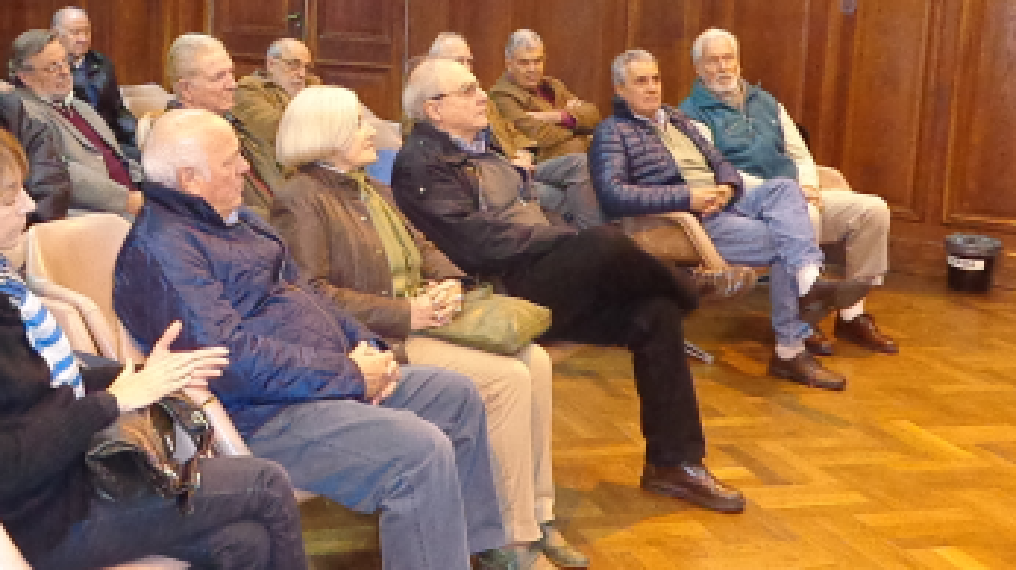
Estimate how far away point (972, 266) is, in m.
6.23
